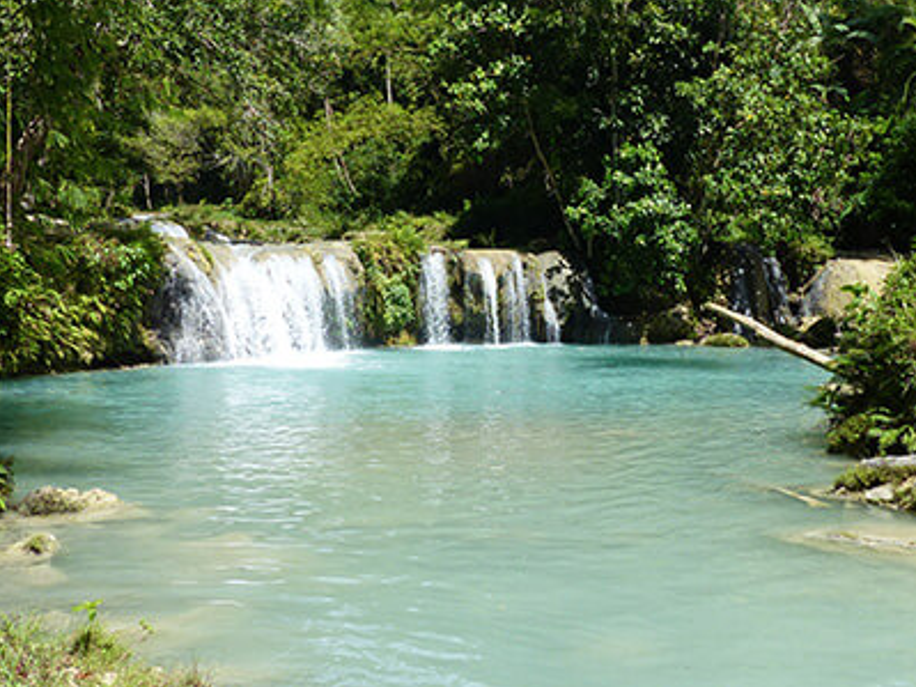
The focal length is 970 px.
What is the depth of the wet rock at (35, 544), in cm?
553.9
